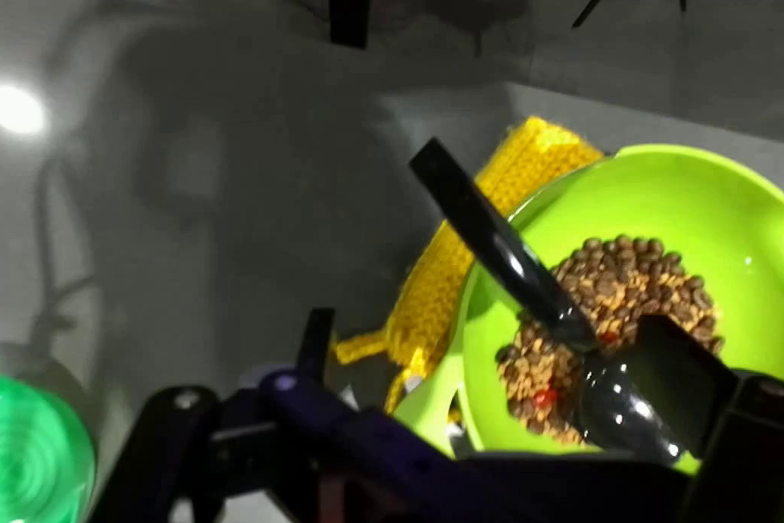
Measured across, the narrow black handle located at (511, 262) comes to 0.8in.
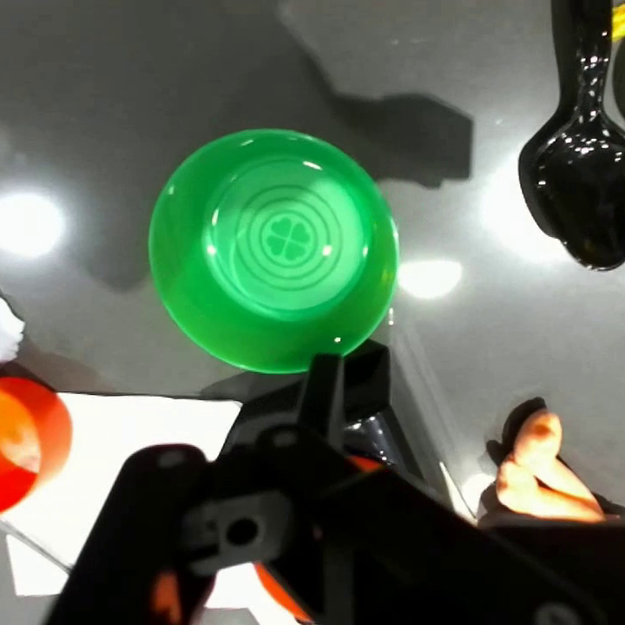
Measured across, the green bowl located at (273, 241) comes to 4.7in.
